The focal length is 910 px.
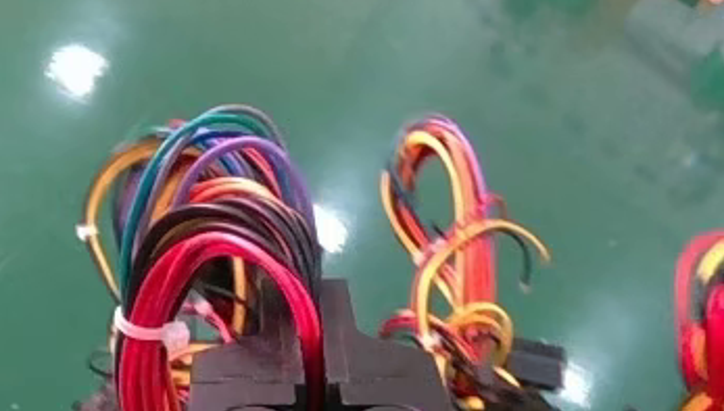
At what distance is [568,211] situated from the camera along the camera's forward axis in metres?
2.605

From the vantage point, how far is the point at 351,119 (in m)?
2.422

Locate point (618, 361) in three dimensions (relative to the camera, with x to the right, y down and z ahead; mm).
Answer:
(594, 372, 2201)

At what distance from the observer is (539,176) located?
268.0cm

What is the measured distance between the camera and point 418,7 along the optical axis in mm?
3111

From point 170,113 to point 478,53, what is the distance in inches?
51.55

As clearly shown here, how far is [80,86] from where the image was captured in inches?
77.19

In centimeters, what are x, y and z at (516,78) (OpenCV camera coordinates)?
(48.0, -39.9, 305.5)

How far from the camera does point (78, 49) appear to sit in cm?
205.3

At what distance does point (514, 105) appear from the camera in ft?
9.581

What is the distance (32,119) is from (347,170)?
0.778 meters

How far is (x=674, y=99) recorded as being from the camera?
3524mm

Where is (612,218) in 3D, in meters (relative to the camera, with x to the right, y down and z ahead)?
(0.697, 0.043, 2.693)

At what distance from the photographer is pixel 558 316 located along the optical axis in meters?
2.216
